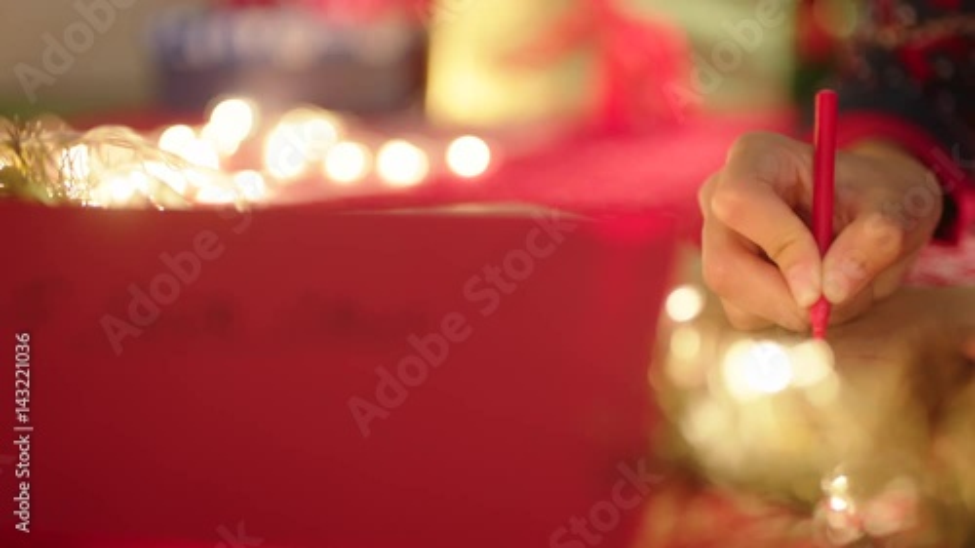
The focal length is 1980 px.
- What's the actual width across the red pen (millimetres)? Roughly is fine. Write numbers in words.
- Nine millimetres.
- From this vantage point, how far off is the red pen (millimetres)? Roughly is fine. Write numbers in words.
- Nine hundred twenty-five millimetres.
